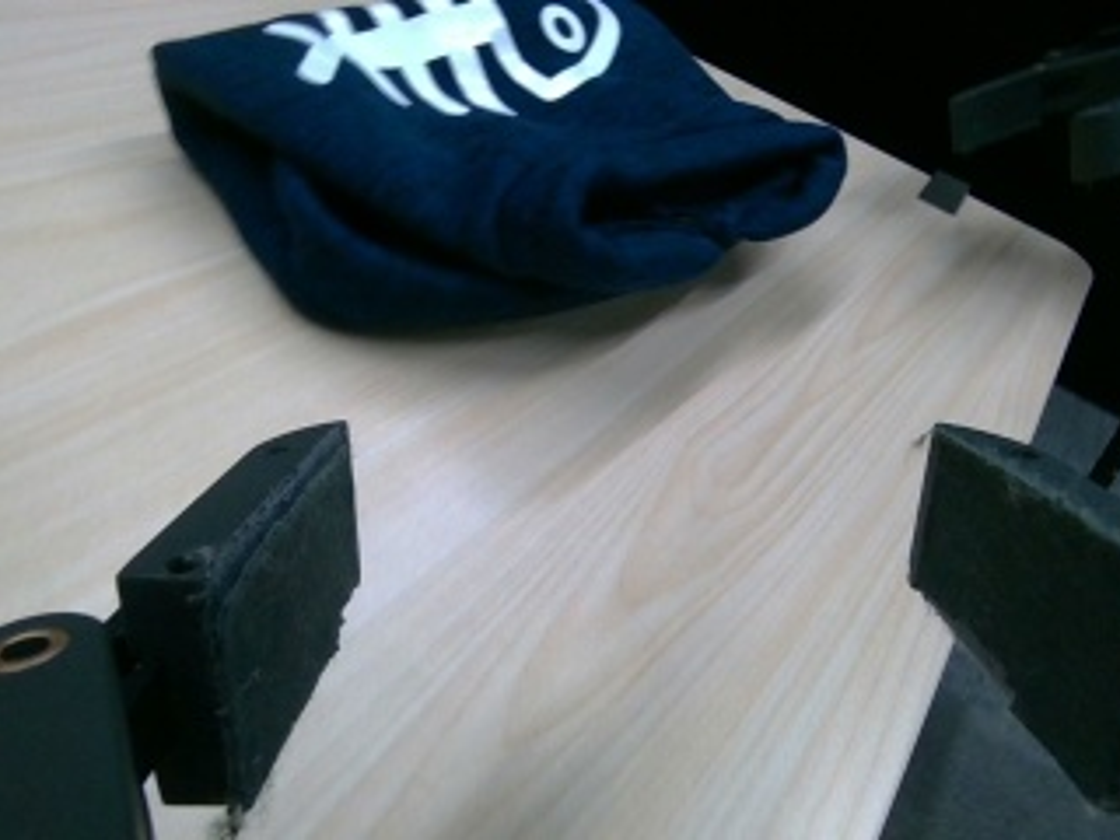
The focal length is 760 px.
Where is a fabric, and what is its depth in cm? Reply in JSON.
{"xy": [481, 162], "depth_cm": 20.8}
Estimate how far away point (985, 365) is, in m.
0.285
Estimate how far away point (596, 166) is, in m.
0.197
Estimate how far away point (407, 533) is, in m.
0.173
